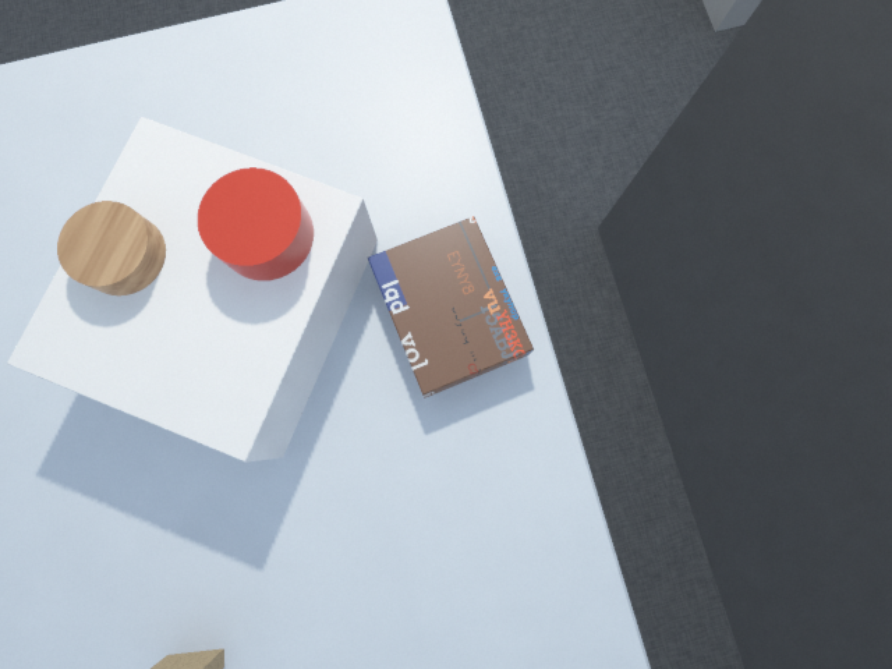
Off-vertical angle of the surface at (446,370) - 90 degrees
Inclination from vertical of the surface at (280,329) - 90 degrees
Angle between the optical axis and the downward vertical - 11 degrees
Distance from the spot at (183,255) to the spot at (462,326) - 6 inches
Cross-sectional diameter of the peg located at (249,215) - 2 inches
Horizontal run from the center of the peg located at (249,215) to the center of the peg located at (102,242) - 3 inches
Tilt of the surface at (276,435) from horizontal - 90 degrees
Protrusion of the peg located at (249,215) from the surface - 1 inch
